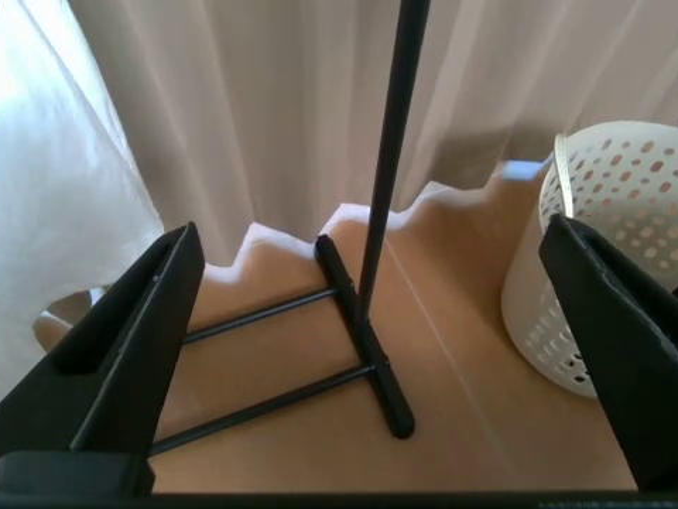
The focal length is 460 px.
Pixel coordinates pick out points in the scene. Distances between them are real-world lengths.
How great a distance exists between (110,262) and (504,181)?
91.0 centimetres

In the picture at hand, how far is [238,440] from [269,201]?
44.2cm

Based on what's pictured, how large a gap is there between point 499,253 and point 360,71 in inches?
19.70

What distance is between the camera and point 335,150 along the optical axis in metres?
0.848

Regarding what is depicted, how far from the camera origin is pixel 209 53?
0.640 m

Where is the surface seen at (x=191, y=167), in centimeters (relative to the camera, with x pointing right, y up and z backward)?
(-22.5, 13.3, -70.7)

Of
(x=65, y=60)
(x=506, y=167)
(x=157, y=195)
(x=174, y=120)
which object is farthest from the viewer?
(x=506, y=167)

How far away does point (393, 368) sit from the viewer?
0.850 m

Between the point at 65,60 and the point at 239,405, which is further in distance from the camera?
the point at 239,405

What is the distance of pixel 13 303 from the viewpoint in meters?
0.485

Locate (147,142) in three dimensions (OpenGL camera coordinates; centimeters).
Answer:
(-27.3, 16.1, -65.7)

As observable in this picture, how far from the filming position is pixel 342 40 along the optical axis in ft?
2.222

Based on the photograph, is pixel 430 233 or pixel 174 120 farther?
pixel 430 233

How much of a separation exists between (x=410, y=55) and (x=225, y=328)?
63.4 centimetres

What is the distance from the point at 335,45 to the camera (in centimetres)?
66.9

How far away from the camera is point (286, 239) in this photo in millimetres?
1013

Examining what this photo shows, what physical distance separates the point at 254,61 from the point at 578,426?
2.612 ft

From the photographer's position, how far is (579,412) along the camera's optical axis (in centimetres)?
80.7

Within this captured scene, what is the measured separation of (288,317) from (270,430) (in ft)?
0.708

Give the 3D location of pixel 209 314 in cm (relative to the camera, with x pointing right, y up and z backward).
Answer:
(-25.5, -11.8, -91.2)

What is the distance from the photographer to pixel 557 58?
839 millimetres

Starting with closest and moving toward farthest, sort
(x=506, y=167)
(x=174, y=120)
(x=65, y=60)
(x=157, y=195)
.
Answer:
(x=65, y=60) → (x=174, y=120) → (x=157, y=195) → (x=506, y=167)

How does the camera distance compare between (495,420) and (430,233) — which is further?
(430,233)
